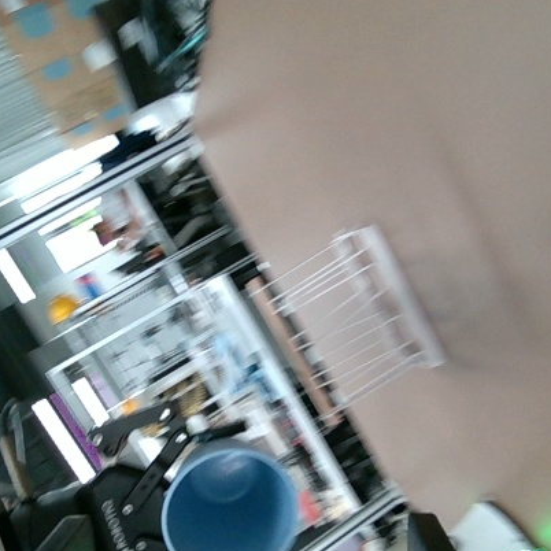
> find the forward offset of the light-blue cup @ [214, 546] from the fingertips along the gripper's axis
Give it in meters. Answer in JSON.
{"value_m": 0.139}
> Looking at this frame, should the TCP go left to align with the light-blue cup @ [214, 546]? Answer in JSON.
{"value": true}
